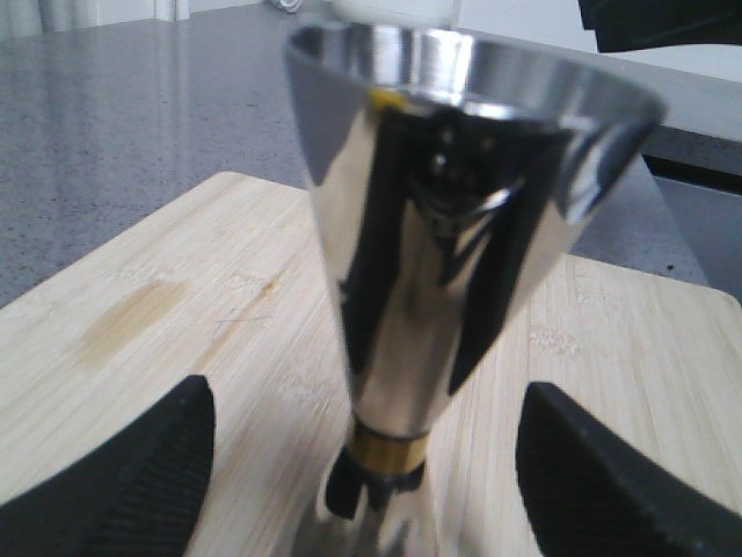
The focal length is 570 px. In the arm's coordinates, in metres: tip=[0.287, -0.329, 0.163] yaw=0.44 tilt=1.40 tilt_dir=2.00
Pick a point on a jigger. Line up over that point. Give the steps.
Jigger: at (441, 232)
Going straight down, the gripper lands at: (369, 417)
Offset right in the picture ≈ 0.001 m
Offset up in the picture ≈ -0.030 m (as if seen from straight overhead; perspective puts the point's pixel above the landing spot)
Picture right, in the arm's axes = (cos(yaw), sin(yaw)) = (cos(0.44), sin(0.44)) = (0.905, 0.426)
Picture up, in the arm's axes = (-sin(yaw), cos(yaw)) = (-0.426, 0.905)
Move = offset right · picture right + offset up · picture up = 0.001 · (0.905, 0.426) + (-0.030) · (-0.426, 0.905) = (0.014, -0.027) m
Goal = tip + move = (0.287, -0.329) + (0.014, -0.027) = (0.301, -0.356) m
Length of the move = √(0.014² + (-0.027)²) = 0.030 m
Lined up before moving (within 0.02 m)? 0.030 ≥ 0.02, so no
